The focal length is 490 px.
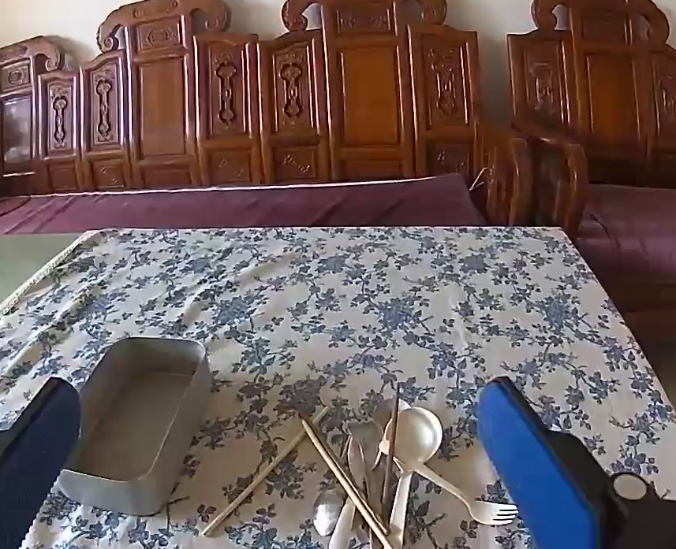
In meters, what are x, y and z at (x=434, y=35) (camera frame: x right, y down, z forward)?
(0.316, -0.734, 1.358)

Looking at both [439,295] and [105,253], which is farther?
[105,253]

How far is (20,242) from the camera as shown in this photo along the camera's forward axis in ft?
3.136

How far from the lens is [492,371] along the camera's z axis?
545mm

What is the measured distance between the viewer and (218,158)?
61.07 inches

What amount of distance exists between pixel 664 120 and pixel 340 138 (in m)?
1.122

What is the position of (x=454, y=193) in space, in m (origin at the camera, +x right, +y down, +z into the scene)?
(0.331, -0.224, 1.330)

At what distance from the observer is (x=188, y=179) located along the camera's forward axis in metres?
1.582

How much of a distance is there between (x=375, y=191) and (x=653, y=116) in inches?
39.30

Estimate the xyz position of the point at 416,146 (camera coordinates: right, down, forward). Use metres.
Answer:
(0.251, -0.395, 1.464)

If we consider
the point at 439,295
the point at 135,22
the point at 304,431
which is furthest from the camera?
the point at 135,22

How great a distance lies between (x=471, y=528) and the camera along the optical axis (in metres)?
0.367

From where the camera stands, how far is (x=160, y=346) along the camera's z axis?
0.540 meters

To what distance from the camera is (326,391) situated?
1.751ft

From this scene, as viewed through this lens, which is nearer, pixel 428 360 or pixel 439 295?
pixel 428 360

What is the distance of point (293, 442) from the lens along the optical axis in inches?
18.20

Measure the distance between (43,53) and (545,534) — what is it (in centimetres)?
206.3

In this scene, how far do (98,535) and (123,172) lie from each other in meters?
1.502

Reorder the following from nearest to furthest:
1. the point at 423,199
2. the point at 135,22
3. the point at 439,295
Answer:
the point at 439,295 → the point at 423,199 → the point at 135,22

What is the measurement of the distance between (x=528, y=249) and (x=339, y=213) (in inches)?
22.72

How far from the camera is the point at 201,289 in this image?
73.8cm

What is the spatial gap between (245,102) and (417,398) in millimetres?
1256

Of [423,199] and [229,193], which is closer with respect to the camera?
[423,199]
